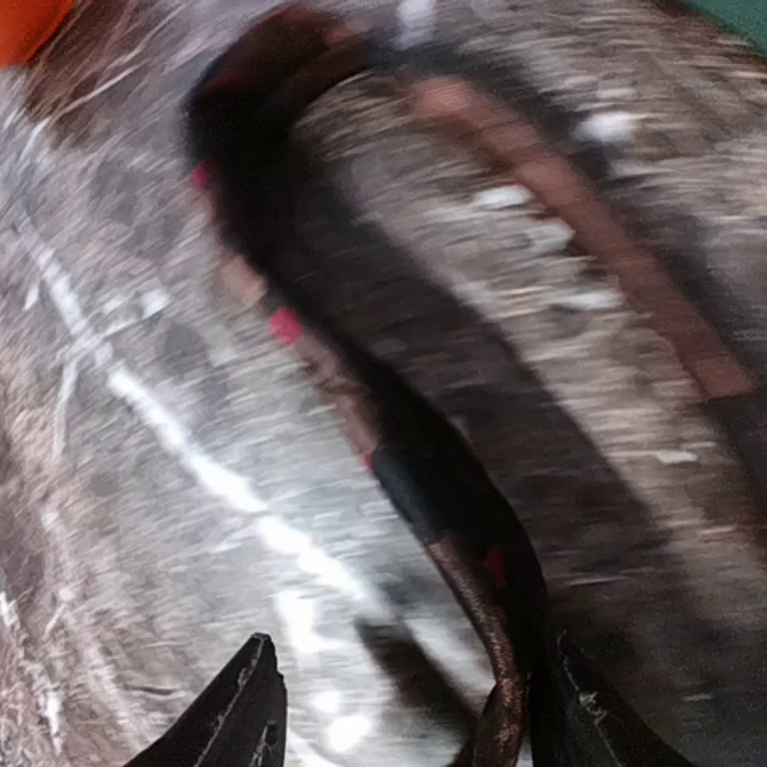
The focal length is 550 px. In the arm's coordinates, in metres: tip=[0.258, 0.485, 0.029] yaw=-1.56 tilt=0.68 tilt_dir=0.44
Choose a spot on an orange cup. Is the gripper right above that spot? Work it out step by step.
Orange cup: at (2, 32)
Where the gripper would land: (429, 640)
Offset right in the image ≈ -0.197 m
Offset up in the image ≈ 0.230 m
Image right, in the arm's axes = (cos(yaw), sin(yaw)) = (cos(-1.56), sin(-1.56)) = (0.011, -1.000)
Image up, in the arm's axes = (-sin(yaw), cos(yaw)) = (1.000, 0.011)
Move = offset right × image right + offset up × image up = -0.197 × (0.011, -1.000) + 0.230 × (1.000, 0.011) = (0.228, 0.200) m
Goal = tip + move = (0.258, 0.485) + (0.228, 0.200) = (0.486, 0.685) m
Length of the move = √(0.228² + 0.200²) = 0.303 m
Lined up (within 0.02 m)? 0.303 ≥ 0.02, so no
